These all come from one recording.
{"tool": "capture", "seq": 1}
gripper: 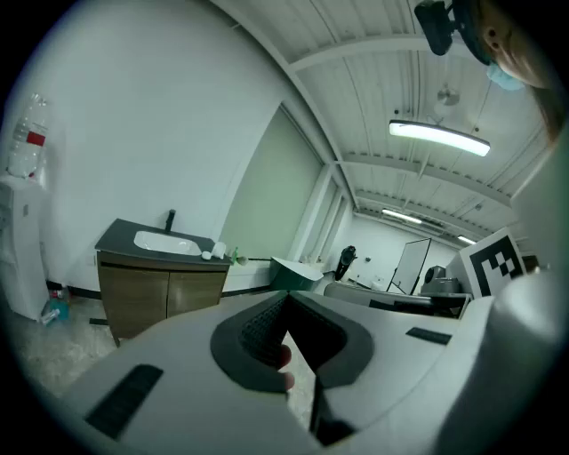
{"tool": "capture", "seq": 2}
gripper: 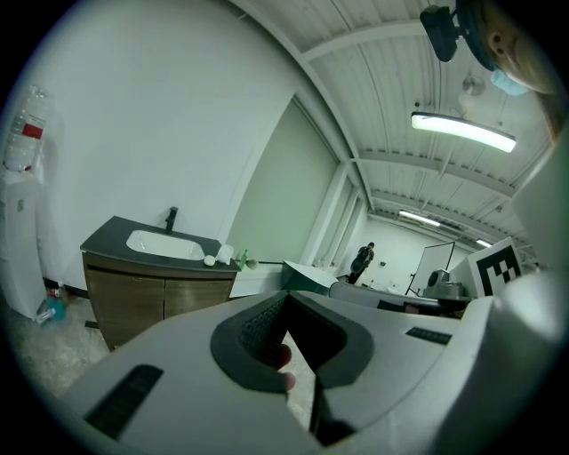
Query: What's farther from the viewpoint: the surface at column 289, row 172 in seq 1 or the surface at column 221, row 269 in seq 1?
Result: The surface at column 289, row 172 in seq 1
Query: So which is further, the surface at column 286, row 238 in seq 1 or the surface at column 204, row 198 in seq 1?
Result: The surface at column 286, row 238 in seq 1
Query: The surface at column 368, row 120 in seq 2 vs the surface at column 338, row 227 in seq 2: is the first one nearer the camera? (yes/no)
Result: Yes
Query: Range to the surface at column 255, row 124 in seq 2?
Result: 95 cm
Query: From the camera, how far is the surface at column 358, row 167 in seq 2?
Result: 245 cm
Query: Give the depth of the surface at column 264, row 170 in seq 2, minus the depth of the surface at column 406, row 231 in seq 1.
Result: -246 cm
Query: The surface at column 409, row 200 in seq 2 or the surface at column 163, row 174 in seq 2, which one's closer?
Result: The surface at column 163, row 174 in seq 2
